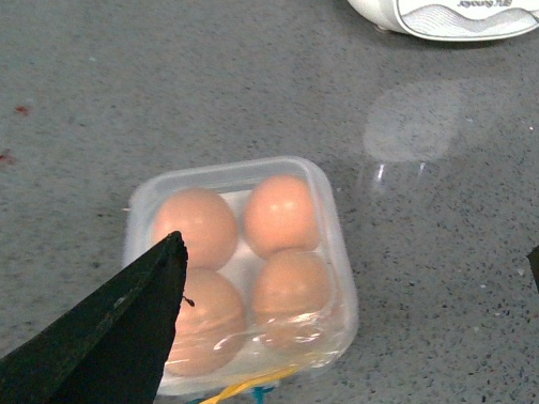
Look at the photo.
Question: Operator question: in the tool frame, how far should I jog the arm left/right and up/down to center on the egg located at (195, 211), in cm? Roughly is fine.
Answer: 6 centimeters to the left; 5 centimeters down.

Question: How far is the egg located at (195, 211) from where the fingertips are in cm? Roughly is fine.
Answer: 11 centimeters.

